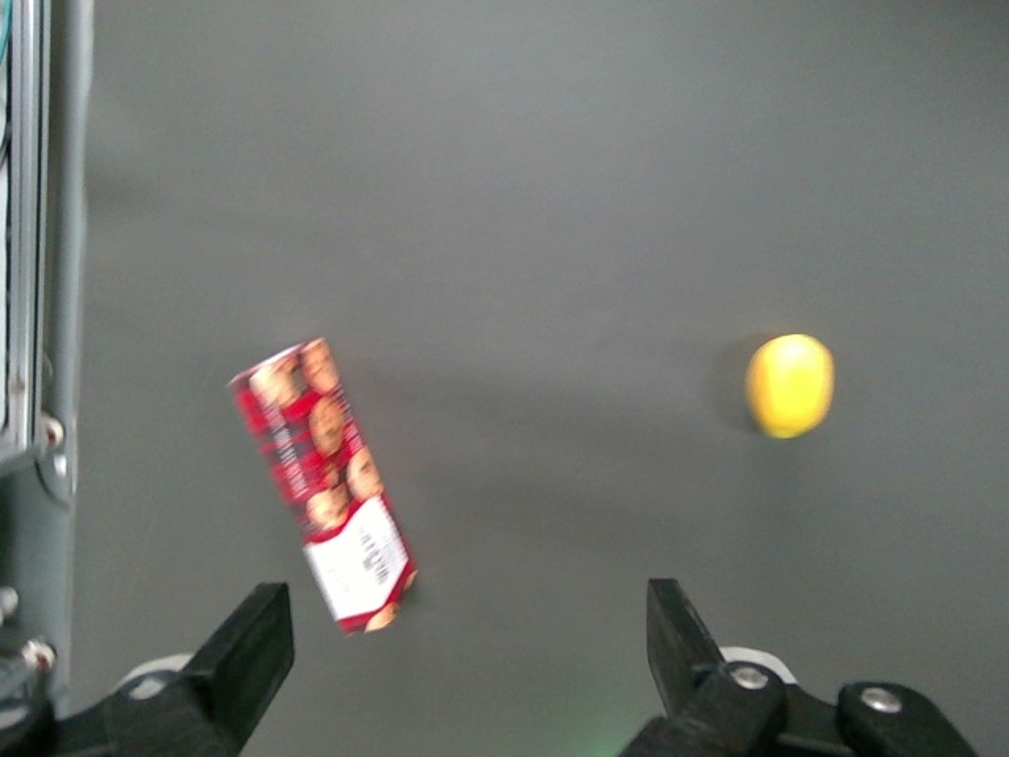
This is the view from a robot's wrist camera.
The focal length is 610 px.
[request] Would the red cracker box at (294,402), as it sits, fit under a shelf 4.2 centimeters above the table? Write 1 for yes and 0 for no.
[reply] 0
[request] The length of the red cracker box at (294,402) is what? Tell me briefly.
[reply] About 24.8 centimeters.
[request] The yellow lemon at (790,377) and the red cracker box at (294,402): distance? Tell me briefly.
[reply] It's about 39.0 centimeters.
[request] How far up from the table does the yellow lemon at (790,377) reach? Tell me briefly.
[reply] It stands 5.2 centimeters high.
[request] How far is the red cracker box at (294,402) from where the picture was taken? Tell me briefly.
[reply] Close to 49.0 centimeters.
